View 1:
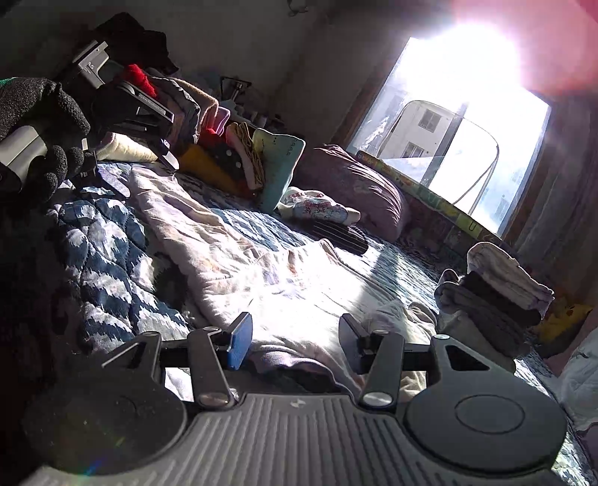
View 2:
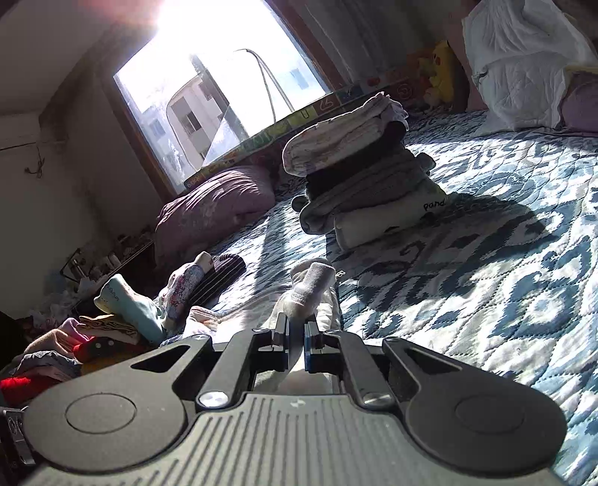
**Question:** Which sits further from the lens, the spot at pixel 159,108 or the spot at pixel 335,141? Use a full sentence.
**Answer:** Of the spot at pixel 335,141 and the spot at pixel 159,108, the more distant from the viewpoint is the spot at pixel 159,108.

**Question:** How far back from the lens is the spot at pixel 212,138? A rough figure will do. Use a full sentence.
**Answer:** The estimated depth of the spot at pixel 212,138 from the camera is 1778 millimeters.

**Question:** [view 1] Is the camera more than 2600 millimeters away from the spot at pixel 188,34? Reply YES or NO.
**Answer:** NO

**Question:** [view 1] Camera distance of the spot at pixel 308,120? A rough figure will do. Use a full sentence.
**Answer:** Measured from the camera, the spot at pixel 308,120 is 2150 millimeters away.

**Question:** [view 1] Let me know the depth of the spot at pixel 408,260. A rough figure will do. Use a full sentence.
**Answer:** The camera is separated from the spot at pixel 408,260 by 1195 millimeters.

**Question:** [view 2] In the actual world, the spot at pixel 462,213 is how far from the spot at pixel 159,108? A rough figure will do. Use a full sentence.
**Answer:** The spot at pixel 159,108 lies at a distance from the spot at pixel 462,213 of about 2129 millimeters.

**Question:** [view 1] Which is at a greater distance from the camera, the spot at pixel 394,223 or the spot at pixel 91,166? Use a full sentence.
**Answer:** Seen from the camera, of the spot at pixel 394,223 and the spot at pixel 91,166 the further one is the spot at pixel 394,223.

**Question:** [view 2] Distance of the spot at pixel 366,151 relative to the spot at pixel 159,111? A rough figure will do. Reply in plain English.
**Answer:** Straight-line distance, the spot at pixel 159,111 to the spot at pixel 366,151: 1925 millimeters.

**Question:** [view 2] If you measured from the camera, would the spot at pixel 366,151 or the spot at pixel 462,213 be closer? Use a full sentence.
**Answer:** Measured from the camera, the closer of the spot at pixel 366,151 and the spot at pixel 462,213 is the spot at pixel 462,213.

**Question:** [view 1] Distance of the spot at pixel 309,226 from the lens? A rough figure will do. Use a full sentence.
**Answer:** The depth of the spot at pixel 309,226 is 666 millimeters.

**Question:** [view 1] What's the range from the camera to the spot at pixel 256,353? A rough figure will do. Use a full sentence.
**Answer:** Relative to the camera, the spot at pixel 256,353 sits at a depth of 194 millimeters.

